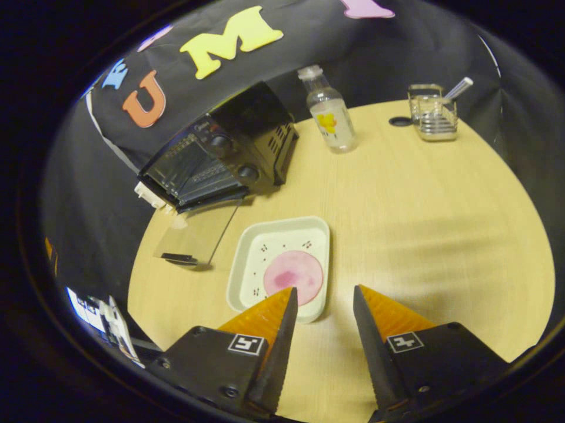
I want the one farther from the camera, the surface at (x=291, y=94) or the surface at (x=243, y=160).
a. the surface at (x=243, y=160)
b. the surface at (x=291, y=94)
b
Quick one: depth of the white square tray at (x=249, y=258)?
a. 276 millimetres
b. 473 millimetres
a
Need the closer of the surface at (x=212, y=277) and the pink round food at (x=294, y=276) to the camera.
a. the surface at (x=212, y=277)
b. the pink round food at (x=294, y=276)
b
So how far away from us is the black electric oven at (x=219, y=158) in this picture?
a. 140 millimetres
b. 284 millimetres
b
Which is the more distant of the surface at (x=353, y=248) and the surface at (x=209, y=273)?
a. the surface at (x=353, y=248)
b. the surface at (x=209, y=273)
b
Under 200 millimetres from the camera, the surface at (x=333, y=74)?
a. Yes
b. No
b
